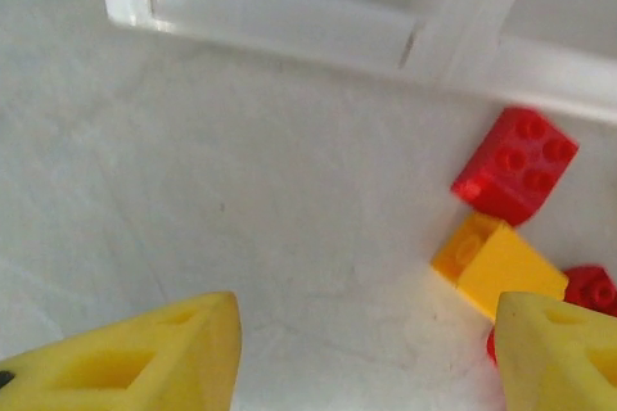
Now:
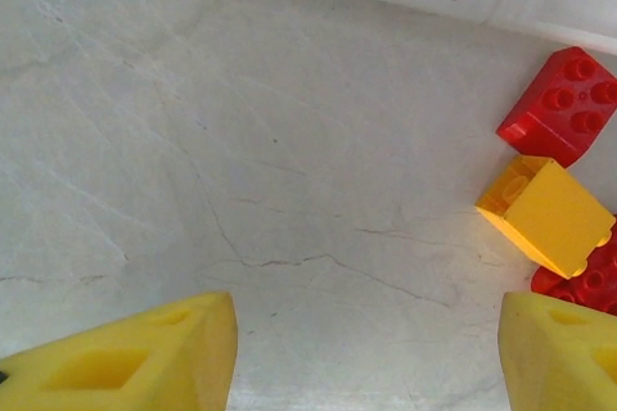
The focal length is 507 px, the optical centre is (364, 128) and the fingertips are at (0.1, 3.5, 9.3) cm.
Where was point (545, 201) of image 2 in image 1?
[498, 262]
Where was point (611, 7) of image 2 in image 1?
[559, 70]
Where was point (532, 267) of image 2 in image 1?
[488, 325]
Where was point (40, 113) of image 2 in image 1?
out of view
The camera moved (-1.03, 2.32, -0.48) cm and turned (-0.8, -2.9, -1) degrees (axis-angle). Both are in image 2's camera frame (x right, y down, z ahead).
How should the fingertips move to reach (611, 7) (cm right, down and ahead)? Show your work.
In image 1: (559, 70)
Lens distortion: small
With the camera's turn undone = (559, 70) rotated by (0.8, 2.9, 1) degrees = (591, 65)
Parallax in y = 65 - 7 = 58 px
Pixels from centre = 65 - 128 = -63 px
Depth = (focal length · move down - pixels from centre · move ahead) / parallax = (507 · 2.32 - (-63) · (-0.48)) / 58 = (1176.24 - 30.24) / 58 = 1146 / 58 = 19.8 cm
Right of the camera ≈ 9.8 cm
Down from the camera ≈ -4.8 cm
From the fingertips = (right, down, depth) - fingertips = (9.8, -4.8, 19.8) - (0.1, 3.5, 9.3) = (9.7, -8.3, 10.5) cm
Between the fingers? no
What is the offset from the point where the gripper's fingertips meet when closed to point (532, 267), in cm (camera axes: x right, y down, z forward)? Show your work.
In image 1: (488, 325)
Lens distortion: small
With the camera's turn undone = (488, 325) rotated by (0.8, 2.9, 1) degrees = (511, 322)
Parallax in y = 322 - 267 = 55 px
Pixels from centre = 322 - 128 = 194 px
Depth = (focal length · move down - pixels from centre · move ahead) / parallax = (507 · 2.32 - 194 · (-0.48)) / 55 = (1176.24 - (-93.12)) / 55 = 1269.36 / 55 = 23.1 cm
Right of the camera = (x - centre x) · depth / focal length = (532 - 364) · 23.1 / 507 = 7.7 cm
Down from the camera = (y - centre y) · depth / focal length = (267 - 128) · 23.1 / 507 = 6.3 cm
From the fingertips = (right, down, depth) - fingertips = (7.7, 6.3, 23.1) - (0.1, 3.5, 9.3) = (7.6, 2.8, 13.8) cm
Between the fingers? no
